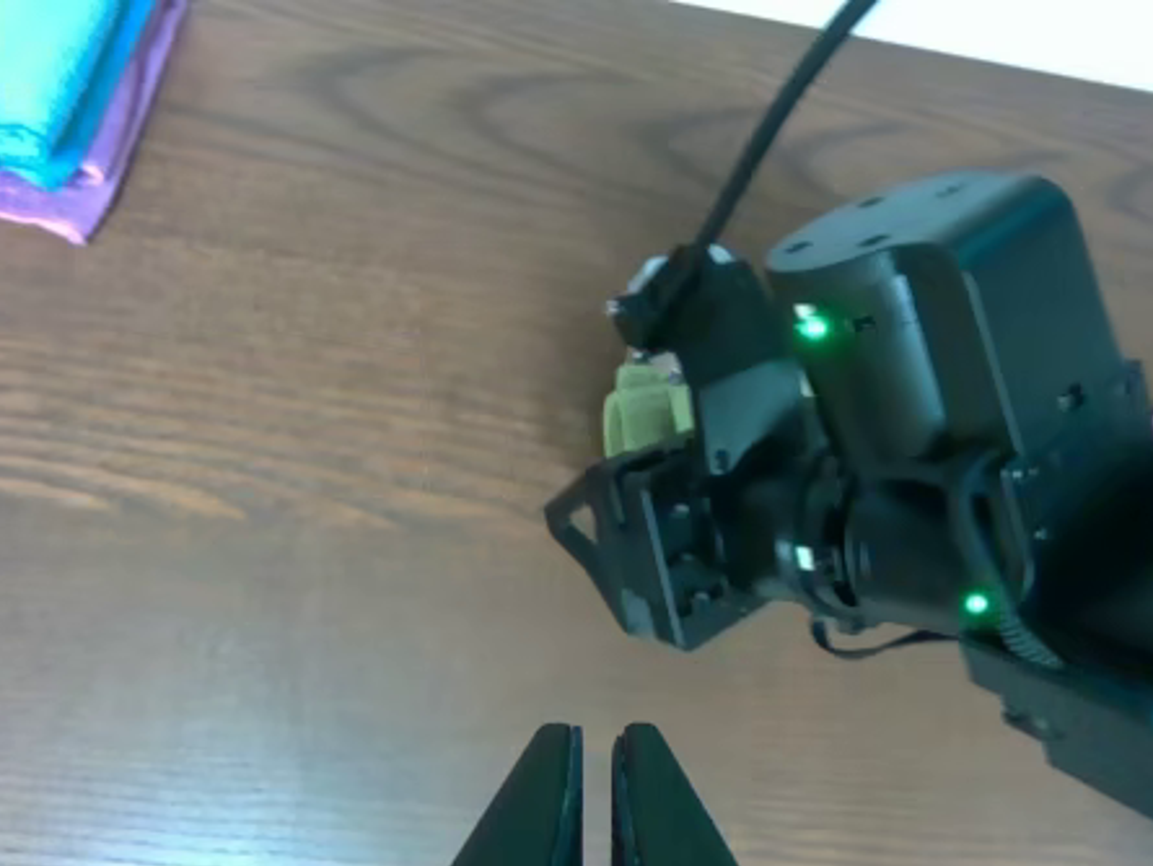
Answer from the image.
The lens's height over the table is 43.6 centimetres.
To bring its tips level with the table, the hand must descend 33.8 centimetres.
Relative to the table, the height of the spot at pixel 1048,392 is 28.3 centimetres.
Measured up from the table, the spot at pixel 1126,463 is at 27.1 centimetres.
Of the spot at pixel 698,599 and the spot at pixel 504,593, the spot at pixel 504,593 is lower.
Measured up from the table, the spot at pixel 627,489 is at 17.0 centimetres.
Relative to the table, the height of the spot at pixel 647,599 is 15.1 centimetres.
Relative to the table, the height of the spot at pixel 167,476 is 0.0 centimetres.
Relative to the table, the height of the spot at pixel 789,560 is 19.8 centimetres.
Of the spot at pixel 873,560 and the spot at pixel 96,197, the spot at pixel 873,560 is higher.
